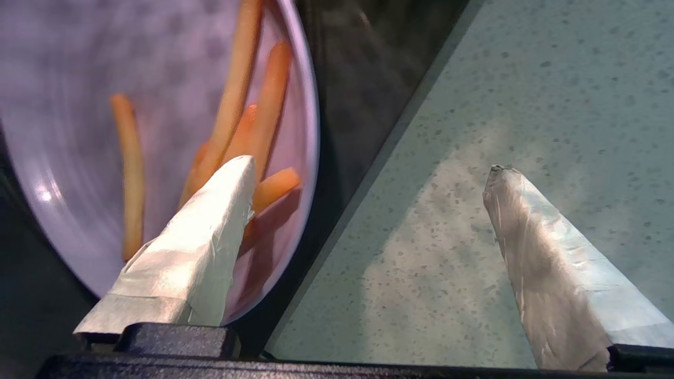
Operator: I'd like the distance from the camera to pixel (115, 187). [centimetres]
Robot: 19.7
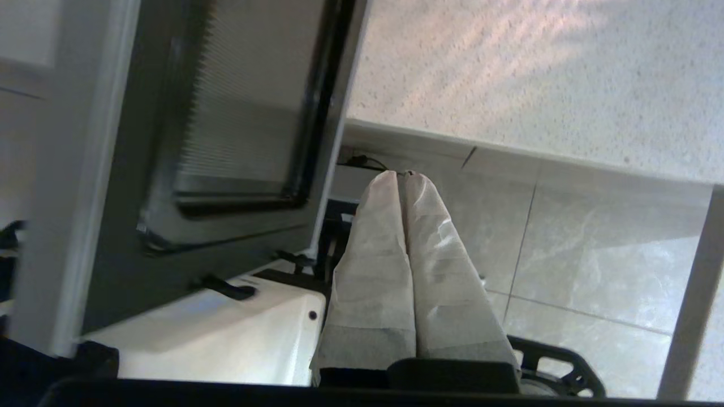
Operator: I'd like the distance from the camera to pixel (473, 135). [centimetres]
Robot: 37.1
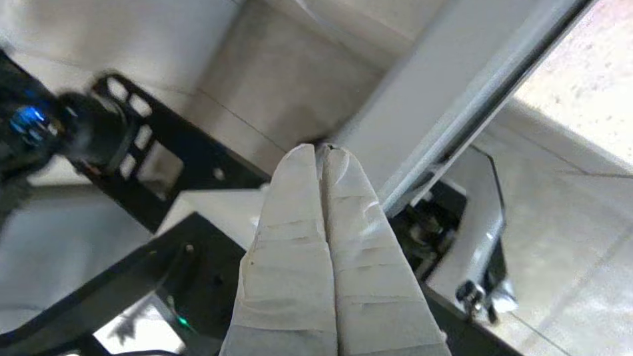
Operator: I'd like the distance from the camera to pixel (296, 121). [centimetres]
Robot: 123.8
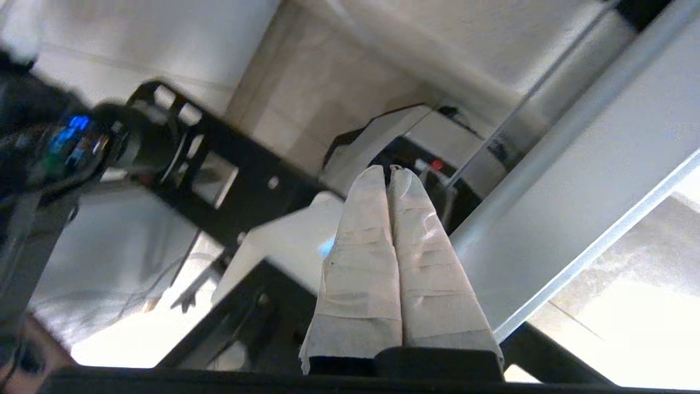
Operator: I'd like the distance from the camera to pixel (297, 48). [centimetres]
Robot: 111.6
